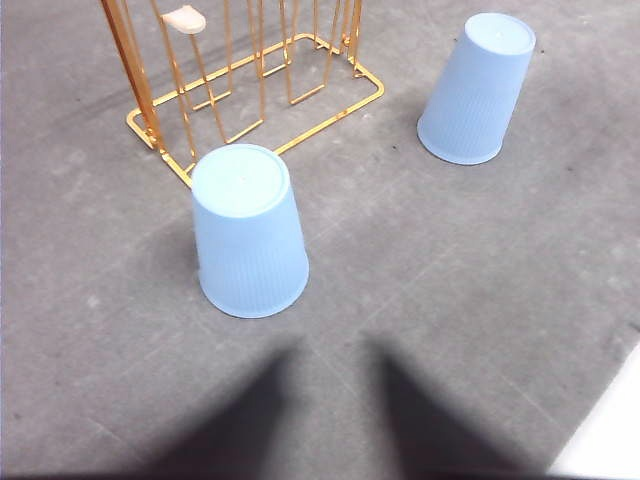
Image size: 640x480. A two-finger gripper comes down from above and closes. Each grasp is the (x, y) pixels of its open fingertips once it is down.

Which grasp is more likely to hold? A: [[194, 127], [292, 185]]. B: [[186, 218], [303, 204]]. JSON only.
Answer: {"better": "B", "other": "finger_hits_object"}

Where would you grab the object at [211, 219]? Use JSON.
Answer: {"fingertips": [[179, 232], [312, 211]]}

